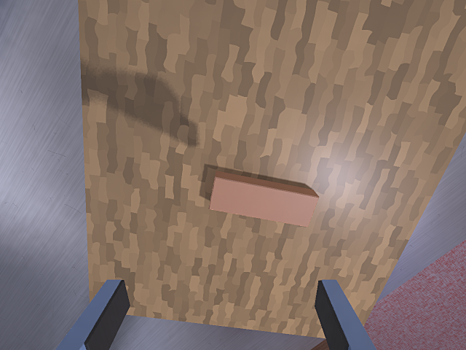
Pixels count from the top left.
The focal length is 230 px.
how far forward along the gripper's axis is pixel (397, 107) relative to the finger tips

around 14 centimetres

What distance separates the block from the camera?

around 24 centimetres

The distance from the gripper fingertips to pixel (20, 34) is what?

around 27 centimetres

Where do I need to move, side to side and up and down, to be pointing at pixel (397, 107)?

right 16 centimetres and up 8 centimetres

What is the fingertip distance to pixel (226, 98)?

around 17 centimetres

From the wrist camera view, is the block on the gripper's left side?

no

